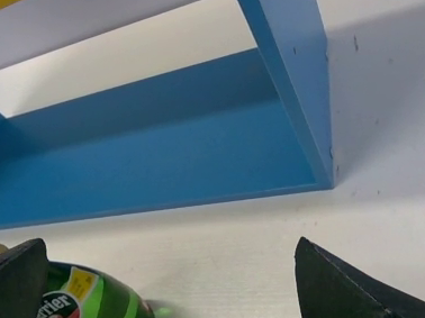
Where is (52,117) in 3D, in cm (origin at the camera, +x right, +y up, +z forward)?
(-23.5, 6.1, 64.2)

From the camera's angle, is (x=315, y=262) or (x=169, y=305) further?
(x=169, y=305)

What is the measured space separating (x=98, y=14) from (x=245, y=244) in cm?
47.1

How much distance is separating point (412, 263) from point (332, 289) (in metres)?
0.27

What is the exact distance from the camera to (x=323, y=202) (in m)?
0.41

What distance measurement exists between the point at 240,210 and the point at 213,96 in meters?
0.15

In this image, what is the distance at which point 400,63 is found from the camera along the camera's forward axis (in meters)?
0.46

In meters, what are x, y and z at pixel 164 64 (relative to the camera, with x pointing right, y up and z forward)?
(-0.066, 0.127, 0.611)

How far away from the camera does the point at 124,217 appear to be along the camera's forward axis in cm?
49.2

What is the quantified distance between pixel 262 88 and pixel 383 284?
410 millimetres

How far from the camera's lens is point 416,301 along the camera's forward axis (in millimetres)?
94

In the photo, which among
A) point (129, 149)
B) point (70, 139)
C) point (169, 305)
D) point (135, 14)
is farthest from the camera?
point (135, 14)

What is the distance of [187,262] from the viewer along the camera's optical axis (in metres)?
0.43

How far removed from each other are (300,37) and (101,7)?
43.0cm

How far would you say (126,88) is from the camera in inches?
23.85

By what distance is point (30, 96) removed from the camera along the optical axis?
2.358 feet

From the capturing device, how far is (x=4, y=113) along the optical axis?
2.371 ft

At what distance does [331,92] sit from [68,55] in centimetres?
46.2

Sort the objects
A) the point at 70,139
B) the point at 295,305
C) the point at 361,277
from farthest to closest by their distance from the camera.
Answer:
the point at 70,139 → the point at 295,305 → the point at 361,277

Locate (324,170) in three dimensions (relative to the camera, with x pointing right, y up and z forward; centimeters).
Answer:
(9.5, -1.0, 38.6)

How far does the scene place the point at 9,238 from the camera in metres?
0.55

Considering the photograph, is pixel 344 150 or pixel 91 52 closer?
pixel 344 150

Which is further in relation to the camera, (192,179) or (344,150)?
(192,179)
